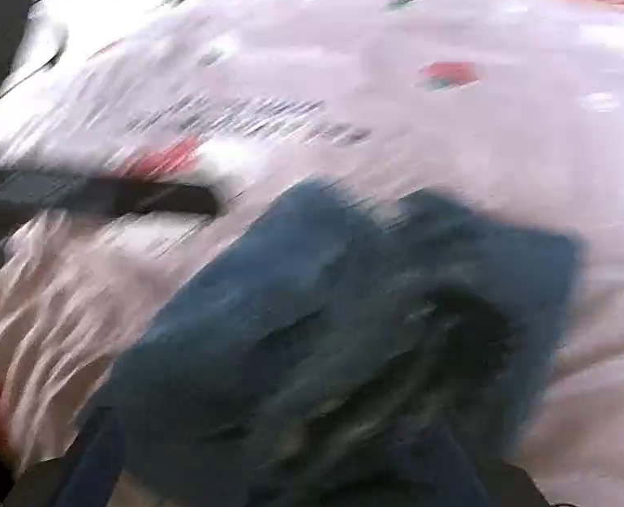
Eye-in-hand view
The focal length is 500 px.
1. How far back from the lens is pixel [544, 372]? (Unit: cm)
20.6 cm
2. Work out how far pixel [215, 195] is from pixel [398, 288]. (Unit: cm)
9.0 cm
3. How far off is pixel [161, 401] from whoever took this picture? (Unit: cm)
21.6 cm
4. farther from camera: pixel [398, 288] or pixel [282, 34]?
Pixel [282, 34]
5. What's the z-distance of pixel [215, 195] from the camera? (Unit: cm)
20.4 cm
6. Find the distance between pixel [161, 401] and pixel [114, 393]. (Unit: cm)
3.4 cm
